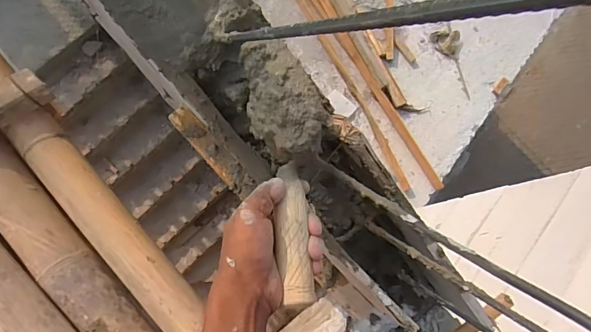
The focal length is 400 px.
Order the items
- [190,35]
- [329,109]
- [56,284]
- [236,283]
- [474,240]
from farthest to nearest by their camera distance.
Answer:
[474,240], [56,284], [329,109], [190,35], [236,283]

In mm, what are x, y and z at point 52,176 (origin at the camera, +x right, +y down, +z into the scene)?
(-395, 17, 646)

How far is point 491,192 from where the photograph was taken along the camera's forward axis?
5.076 ft

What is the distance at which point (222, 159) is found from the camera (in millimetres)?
601

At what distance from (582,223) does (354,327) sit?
685 mm

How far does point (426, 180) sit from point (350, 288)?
239.3 centimetres

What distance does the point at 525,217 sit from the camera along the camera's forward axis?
126.7 cm

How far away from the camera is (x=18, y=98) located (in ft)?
2.066

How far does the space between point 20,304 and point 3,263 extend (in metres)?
0.069

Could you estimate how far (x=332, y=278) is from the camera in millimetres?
595

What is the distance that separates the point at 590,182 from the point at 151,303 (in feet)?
3.619

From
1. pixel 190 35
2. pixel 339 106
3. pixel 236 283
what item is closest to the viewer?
pixel 236 283

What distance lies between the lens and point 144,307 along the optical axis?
63.2 centimetres

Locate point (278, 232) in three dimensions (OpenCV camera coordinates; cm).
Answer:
(-1.6, 6.2, 37.8)

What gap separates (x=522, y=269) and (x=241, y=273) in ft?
3.499

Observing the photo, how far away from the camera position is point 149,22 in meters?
0.443

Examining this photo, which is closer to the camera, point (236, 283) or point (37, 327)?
point (236, 283)

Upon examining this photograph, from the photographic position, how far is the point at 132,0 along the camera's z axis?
0.432 meters

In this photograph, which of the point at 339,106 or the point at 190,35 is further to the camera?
the point at 339,106

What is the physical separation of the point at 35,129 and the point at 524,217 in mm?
1322

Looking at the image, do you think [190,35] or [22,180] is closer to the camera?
[190,35]

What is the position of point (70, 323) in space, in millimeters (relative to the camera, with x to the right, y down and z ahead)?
(-339, 237, 600)

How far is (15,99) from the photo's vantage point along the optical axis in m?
0.628
